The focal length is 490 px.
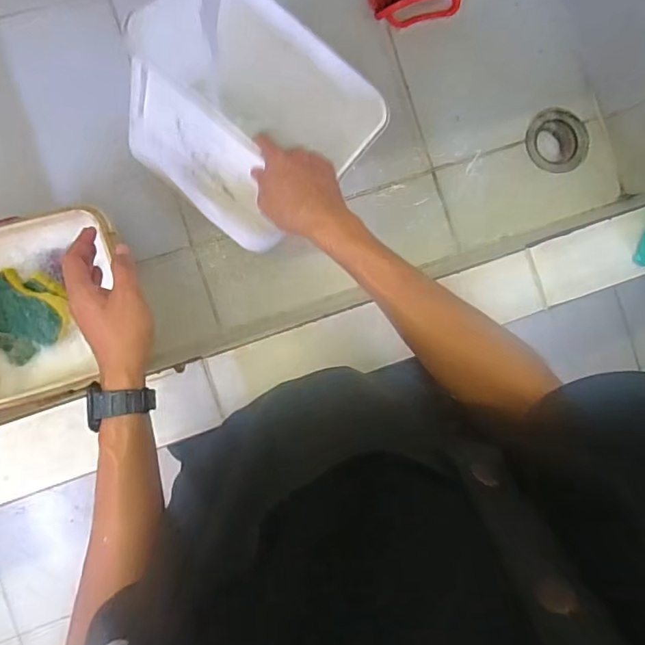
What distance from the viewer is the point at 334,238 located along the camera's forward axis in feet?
1.464

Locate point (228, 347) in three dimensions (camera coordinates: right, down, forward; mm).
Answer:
(-108, 27, 560)

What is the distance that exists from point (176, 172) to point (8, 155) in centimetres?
38.1

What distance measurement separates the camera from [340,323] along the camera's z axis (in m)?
0.561

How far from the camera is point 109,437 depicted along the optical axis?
0.422 metres

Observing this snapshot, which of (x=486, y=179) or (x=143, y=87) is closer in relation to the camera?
(x=143, y=87)

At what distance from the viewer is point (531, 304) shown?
59.5cm

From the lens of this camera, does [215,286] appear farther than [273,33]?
Yes

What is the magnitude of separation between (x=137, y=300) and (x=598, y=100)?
30.22 inches

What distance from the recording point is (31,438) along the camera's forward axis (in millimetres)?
548

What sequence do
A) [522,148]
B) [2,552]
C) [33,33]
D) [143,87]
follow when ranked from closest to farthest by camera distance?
[143,87] → [33,33] → [522,148] → [2,552]

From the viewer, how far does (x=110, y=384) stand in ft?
1.417

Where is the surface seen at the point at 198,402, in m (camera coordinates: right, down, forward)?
(-0.140, 0.088, 0.560)

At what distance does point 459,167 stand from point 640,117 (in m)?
0.268

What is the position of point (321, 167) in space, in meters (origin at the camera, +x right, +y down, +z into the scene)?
(-0.001, -0.156, 0.478)

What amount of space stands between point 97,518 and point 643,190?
876 millimetres

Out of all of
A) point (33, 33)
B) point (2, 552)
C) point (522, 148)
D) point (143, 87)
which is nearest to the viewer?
point (143, 87)

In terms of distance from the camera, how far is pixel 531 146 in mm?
801

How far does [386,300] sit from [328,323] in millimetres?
131

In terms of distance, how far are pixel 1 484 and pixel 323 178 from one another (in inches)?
18.74

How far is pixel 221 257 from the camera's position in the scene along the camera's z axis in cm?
73.7

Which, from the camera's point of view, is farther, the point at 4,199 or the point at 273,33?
the point at 4,199

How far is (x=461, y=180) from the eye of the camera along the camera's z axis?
782 millimetres
